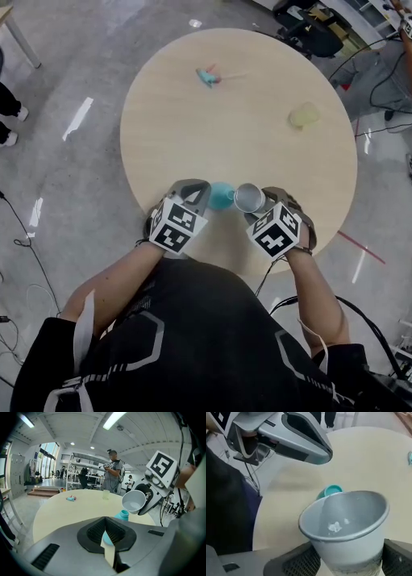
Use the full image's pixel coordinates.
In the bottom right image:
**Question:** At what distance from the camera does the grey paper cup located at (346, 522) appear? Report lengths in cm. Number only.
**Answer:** 9.4

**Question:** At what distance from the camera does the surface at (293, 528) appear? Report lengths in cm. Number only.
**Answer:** 25.4

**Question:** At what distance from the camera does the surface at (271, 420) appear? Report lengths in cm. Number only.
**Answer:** 12.3

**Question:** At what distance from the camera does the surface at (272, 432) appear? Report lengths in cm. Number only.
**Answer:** 11.9

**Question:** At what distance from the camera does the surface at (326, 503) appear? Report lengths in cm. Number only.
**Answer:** 10.2

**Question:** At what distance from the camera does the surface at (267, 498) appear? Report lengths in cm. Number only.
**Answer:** 29.9

